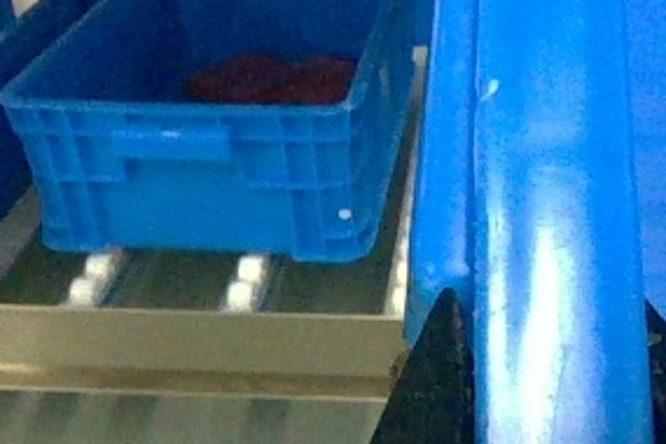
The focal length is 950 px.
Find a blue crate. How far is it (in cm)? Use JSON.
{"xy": [141, 169], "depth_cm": 84.3}
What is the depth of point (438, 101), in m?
0.105
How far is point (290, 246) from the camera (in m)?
0.870
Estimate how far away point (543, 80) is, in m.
0.095
